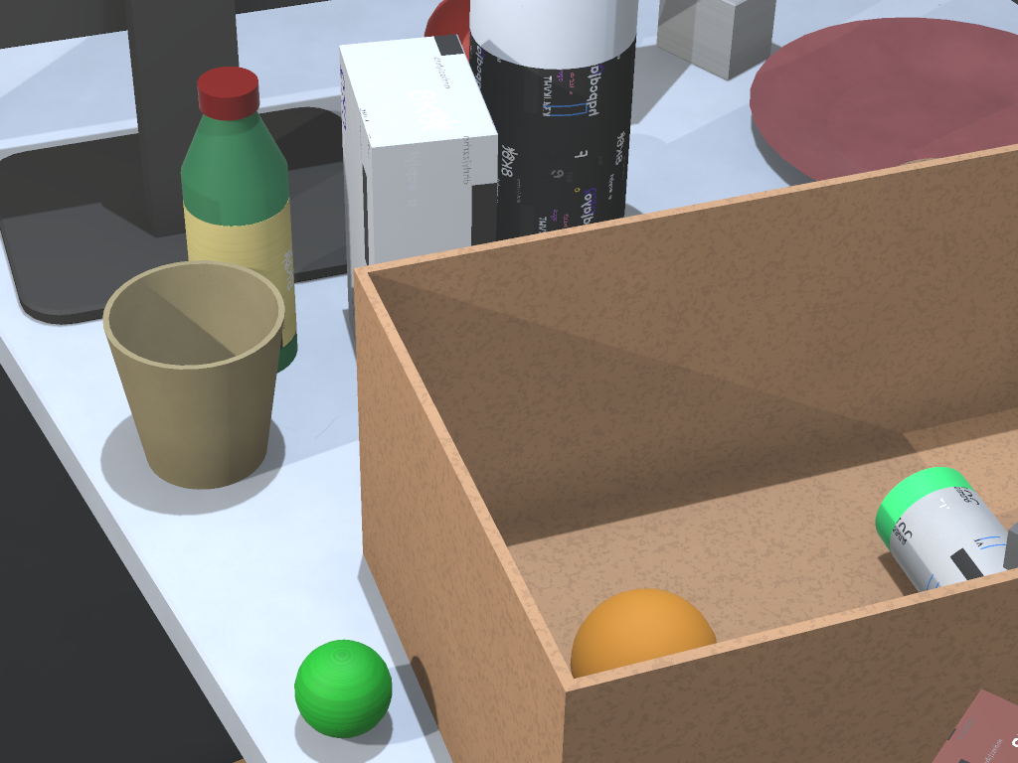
Input: how far is it the monitor near column 101, row 186 to the ball near column 343, row 688
Measure in millimetres.
Output: 456
Input: Taking depth into account, what's the distance between the cup near column 199, row 402 and the bottle near column 240, row 190? Measure in millimetres.
Output: 114
Input: Guess how far the monitor near column 101, row 186 is from the lens. Measure in millimetres.
Output: 1237
Input: Give the depth of the cup near column 199, row 402 relative to the camera. Measure in millimetres.
Output: 999
Input: i need the depth for the spot at column 657, row 486
Measure in millimetres.
Output: 1048
Input: Check whether the distance from the camera to the spot at column 618, row 506 is below 600 millimeters.
Output: nope
